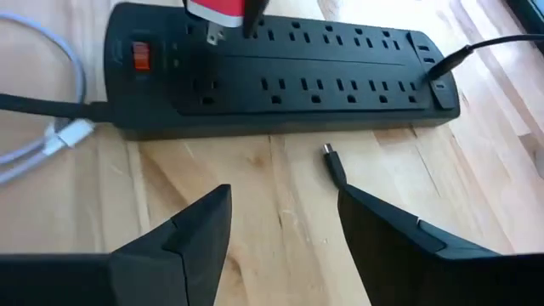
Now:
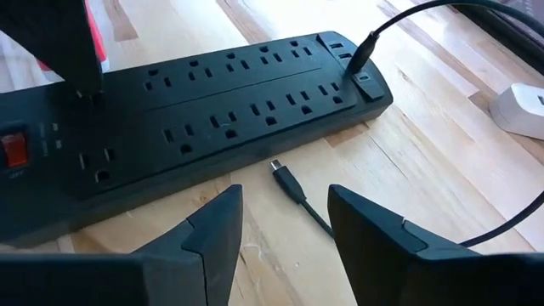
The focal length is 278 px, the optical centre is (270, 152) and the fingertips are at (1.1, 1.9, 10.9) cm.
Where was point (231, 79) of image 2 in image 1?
[325, 50]
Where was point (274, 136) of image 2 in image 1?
[351, 113]
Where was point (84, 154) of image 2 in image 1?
[195, 78]
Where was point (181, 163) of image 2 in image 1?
[269, 111]
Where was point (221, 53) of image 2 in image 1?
[321, 23]
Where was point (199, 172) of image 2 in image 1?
[277, 124]
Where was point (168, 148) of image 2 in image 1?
[262, 94]
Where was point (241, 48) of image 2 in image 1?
[339, 24]
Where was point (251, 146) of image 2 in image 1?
[329, 116]
